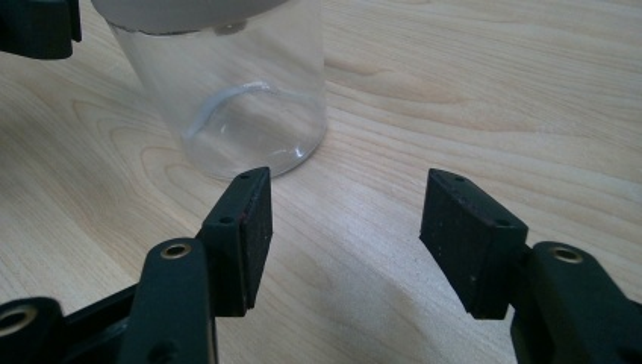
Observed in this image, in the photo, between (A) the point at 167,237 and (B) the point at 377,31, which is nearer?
(A) the point at 167,237

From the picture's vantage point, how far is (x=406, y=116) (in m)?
0.178

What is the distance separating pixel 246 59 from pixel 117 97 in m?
0.141

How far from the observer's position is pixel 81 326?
5.9cm

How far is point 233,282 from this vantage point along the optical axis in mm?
71

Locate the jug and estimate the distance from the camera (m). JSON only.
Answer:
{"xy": [227, 97], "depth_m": 0.120}

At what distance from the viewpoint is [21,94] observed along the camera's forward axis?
215mm

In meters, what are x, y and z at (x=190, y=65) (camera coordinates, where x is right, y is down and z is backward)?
(-0.043, -0.038, -0.108)

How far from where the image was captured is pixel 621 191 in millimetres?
141

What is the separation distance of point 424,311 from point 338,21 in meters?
0.209

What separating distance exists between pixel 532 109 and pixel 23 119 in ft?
0.968

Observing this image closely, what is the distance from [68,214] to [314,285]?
0.121 metres

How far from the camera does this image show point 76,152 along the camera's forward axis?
7.01 inches

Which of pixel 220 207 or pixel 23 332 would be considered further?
pixel 220 207

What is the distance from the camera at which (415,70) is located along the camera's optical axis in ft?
0.663

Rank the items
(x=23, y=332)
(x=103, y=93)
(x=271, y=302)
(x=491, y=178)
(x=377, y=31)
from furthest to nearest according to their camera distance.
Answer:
(x=377, y=31) > (x=103, y=93) > (x=491, y=178) > (x=271, y=302) > (x=23, y=332)

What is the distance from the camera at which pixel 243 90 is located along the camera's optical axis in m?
0.119

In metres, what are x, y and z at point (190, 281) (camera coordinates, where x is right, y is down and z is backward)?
(-0.023, 0.018, -0.058)
